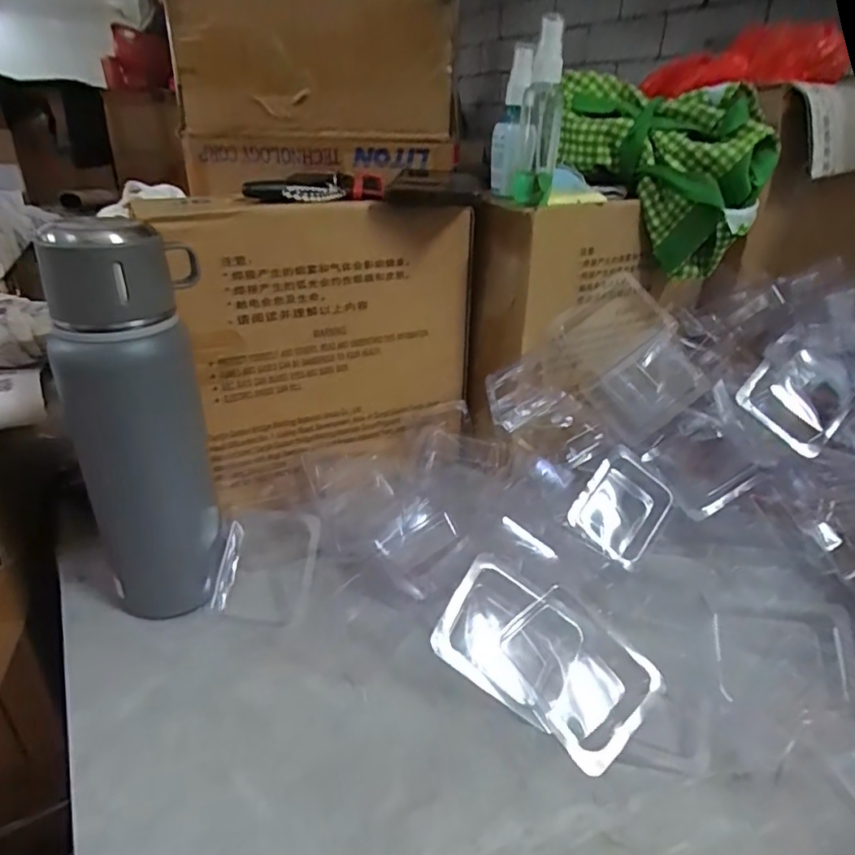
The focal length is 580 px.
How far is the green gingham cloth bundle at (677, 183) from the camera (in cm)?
56.1
